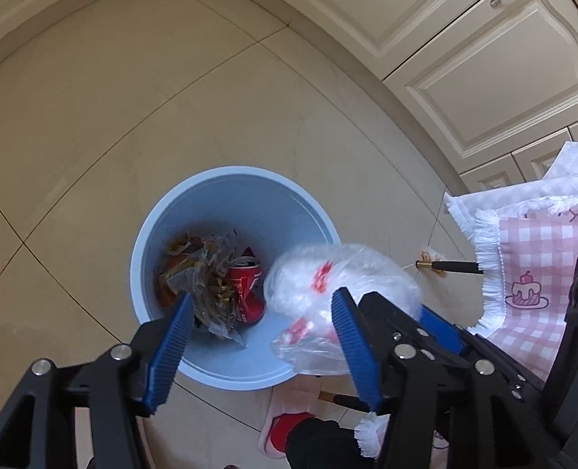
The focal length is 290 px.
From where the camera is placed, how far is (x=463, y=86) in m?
0.614

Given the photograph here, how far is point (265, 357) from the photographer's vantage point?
347 mm

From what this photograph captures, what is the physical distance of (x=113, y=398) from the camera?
2.14 inches

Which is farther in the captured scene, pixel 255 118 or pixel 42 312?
pixel 255 118

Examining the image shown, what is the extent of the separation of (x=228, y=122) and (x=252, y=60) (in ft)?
0.758

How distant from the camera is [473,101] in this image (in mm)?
628

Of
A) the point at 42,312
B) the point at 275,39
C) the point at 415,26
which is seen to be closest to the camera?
the point at 42,312

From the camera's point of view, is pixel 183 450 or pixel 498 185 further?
pixel 498 185

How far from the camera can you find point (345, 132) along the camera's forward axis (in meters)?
0.756

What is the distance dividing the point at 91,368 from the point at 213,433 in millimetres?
549

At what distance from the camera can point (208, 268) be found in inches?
16.37

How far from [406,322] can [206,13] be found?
0.916m

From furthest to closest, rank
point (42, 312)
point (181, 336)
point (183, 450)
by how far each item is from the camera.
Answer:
point (183, 450) → point (42, 312) → point (181, 336)

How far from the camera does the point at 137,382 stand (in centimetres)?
6.5

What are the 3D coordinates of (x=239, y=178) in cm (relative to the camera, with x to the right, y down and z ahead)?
(-5.6, -6.3, 32.1)

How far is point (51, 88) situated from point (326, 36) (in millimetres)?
786

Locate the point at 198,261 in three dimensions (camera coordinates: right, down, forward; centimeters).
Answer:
(-13.2, 4.1, 40.8)

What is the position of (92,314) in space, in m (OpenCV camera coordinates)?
(-0.346, 0.149, 0.415)

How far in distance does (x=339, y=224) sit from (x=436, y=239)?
404 mm

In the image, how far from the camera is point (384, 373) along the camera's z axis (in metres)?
0.073

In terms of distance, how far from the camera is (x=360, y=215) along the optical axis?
719 mm

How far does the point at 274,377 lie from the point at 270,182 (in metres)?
0.220

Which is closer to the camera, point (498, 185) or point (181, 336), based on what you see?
point (181, 336)
